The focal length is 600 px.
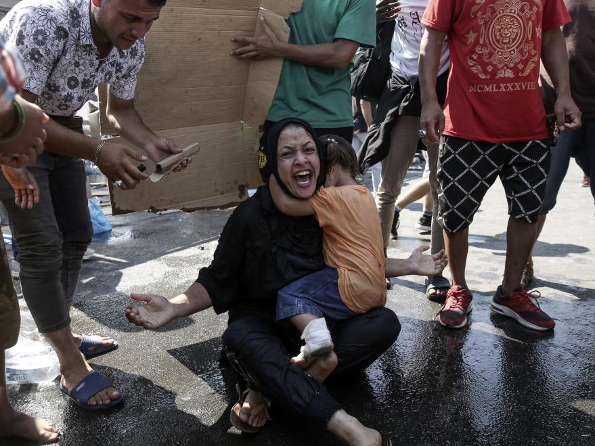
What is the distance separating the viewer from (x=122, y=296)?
12.9ft

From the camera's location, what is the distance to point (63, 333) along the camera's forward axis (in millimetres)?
2608

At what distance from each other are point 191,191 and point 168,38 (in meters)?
0.81

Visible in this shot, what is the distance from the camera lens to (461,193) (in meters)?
3.31

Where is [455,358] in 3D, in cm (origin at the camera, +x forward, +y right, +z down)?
(304, 80, 68)

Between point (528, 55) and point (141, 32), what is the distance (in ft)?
6.46

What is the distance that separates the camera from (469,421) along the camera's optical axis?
96.8 inches

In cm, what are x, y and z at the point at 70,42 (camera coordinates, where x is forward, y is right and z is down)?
(238, -90, -71)

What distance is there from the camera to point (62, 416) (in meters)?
2.54

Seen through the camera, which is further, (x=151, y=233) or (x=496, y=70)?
(x=151, y=233)

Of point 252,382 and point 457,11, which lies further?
point 457,11

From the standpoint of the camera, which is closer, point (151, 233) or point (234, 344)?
point (234, 344)

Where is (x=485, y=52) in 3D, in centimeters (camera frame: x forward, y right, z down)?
(314, 98, -89)

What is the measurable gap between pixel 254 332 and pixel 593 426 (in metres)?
1.40

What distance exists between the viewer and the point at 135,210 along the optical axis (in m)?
3.19

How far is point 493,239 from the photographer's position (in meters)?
5.35

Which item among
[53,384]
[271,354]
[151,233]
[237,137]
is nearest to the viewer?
[271,354]

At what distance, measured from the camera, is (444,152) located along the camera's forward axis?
3.34 meters

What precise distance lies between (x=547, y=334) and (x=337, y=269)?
1.42 m

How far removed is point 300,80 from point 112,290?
6.40 feet

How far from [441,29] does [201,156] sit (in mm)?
1447

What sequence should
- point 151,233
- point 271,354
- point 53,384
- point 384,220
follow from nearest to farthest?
point 271,354 → point 53,384 → point 384,220 → point 151,233

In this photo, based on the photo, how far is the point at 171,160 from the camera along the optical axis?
101 inches
